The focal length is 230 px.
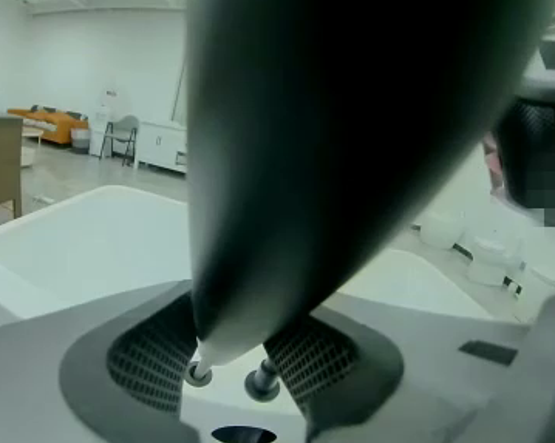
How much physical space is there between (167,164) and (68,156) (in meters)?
1.611

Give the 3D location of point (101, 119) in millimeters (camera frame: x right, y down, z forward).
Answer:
(-2829, -1566, 2852)

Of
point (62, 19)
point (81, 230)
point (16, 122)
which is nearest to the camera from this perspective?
point (81, 230)

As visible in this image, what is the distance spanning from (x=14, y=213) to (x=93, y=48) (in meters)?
3.748

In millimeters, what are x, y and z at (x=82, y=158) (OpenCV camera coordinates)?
(-2943, -853, 2707)

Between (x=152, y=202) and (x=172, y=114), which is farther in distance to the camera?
(x=172, y=114)

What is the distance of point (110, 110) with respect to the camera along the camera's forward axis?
288.1 cm

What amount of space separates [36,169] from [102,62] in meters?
2.405

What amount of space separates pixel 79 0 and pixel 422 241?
7.120 m

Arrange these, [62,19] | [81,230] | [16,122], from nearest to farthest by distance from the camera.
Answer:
[81,230] < [16,122] < [62,19]

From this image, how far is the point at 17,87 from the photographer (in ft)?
8.036

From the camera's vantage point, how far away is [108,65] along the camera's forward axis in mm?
2770

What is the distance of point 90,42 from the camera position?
2525 millimetres

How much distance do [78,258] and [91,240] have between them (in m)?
0.090

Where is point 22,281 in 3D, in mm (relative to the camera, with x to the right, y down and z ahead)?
(-460, 147, 289)

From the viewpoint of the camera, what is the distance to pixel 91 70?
2735mm

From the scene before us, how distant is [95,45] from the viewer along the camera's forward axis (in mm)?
2570

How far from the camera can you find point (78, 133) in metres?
2.705

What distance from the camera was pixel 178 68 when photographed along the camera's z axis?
9.851ft

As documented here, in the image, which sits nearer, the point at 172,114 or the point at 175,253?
the point at 175,253

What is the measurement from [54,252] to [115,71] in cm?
412.4

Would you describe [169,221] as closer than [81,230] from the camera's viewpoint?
No

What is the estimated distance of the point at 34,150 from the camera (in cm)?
181.7
